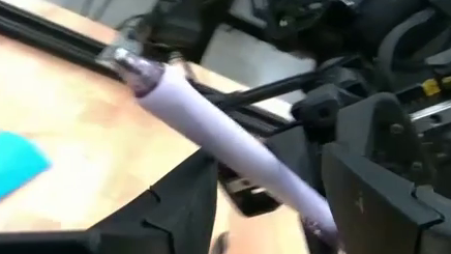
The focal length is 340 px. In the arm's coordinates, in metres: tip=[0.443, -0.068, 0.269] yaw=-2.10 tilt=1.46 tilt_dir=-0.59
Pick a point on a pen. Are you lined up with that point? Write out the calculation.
Pen: pixel (213, 131)
Spot straight below the gripper: below the picture
Offset right in the picture ≈ -0.022 m
Offset up in the picture ≈ -0.010 m (measured in the arm's xy plane; from this camera angle, the point appears above the landing spot)
Picture right, in the arm's axes = (cos(yaw), sin(yaw)) = (cos(-2.10), sin(-2.10)) = (-0.505, -0.863)
Picture up, in the arm's axes = (-sin(yaw), cos(yaw)) = (0.863, -0.505)
Move = offset right × picture right + offset up × picture up = -0.022 × (-0.505, -0.863) + (-0.010) × (0.863, -0.505) = (0.002, 0.024) m
New position = tip + move = (0.443, -0.068) + (0.002, 0.024) = (0.445, -0.044) m
Distance to move = √(0.002² + 0.024²) = 0.024 m
Lined up (within 0.02 m)? 0.024 ≥ 0.02, so no
